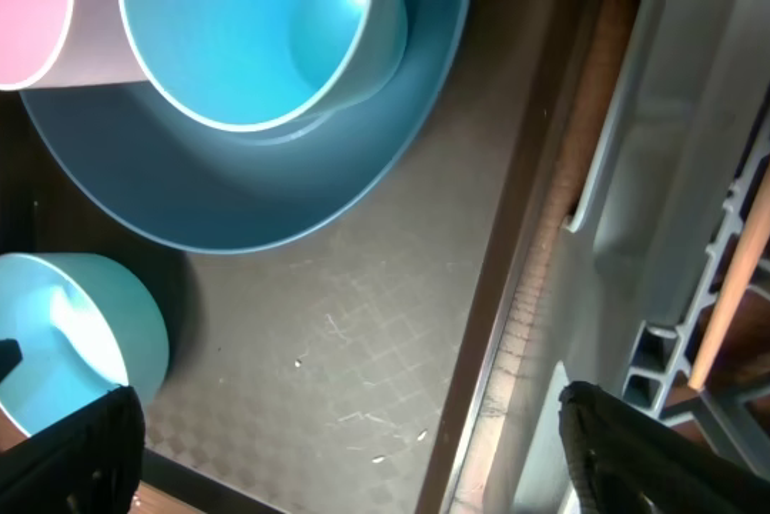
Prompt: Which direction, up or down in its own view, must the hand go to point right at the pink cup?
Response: Head up to aim at the pink cup.

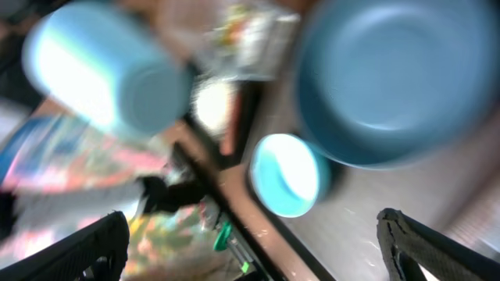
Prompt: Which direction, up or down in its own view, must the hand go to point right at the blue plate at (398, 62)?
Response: Head up to aim at the blue plate at (398, 62).

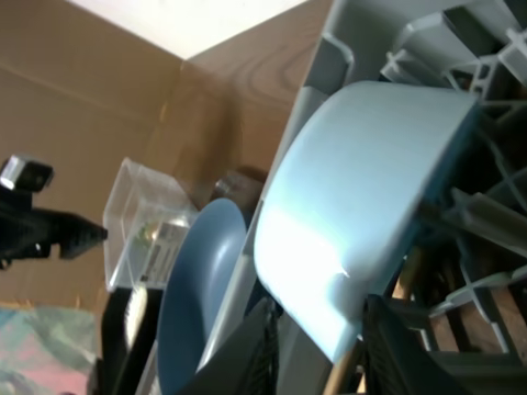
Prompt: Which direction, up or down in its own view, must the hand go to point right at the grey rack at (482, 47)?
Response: Head up to aim at the grey rack.

